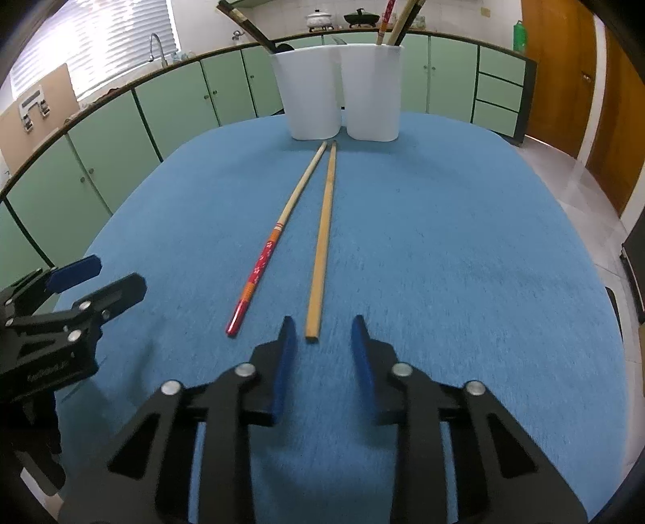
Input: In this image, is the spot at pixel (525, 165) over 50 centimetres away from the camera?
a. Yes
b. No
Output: b. No
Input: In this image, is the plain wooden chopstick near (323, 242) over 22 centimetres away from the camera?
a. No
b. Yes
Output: a. No
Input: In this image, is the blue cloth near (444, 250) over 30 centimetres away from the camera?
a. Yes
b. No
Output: b. No
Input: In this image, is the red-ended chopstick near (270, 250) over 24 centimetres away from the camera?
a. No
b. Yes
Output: a. No
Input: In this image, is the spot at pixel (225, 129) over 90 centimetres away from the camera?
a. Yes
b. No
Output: b. No
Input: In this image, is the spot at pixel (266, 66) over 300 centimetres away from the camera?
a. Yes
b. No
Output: b. No
